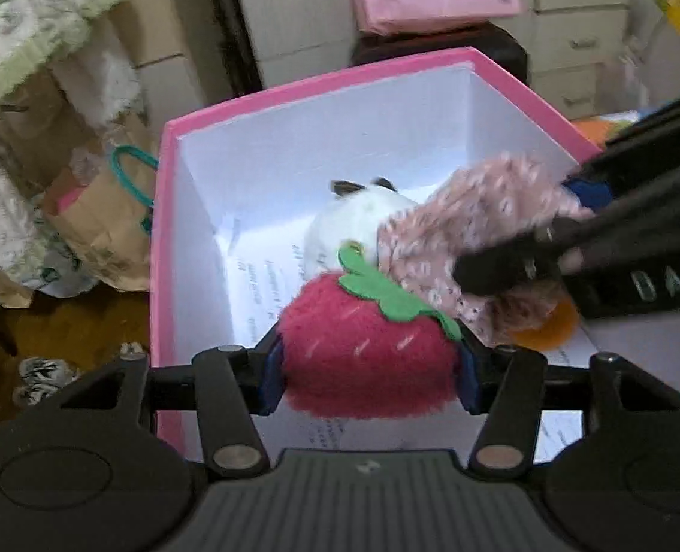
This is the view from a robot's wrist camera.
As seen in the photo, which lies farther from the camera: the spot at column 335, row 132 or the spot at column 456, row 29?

spot at column 456, row 29

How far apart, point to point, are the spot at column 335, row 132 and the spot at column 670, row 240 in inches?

9.1

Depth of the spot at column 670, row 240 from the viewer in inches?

3.0

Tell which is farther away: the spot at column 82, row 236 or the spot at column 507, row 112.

spot at column 82, row 236

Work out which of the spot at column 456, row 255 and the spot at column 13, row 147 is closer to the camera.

spot at column 456, row 255

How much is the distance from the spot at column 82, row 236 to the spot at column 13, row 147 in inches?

18.7

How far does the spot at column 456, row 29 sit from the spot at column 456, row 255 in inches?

32.4

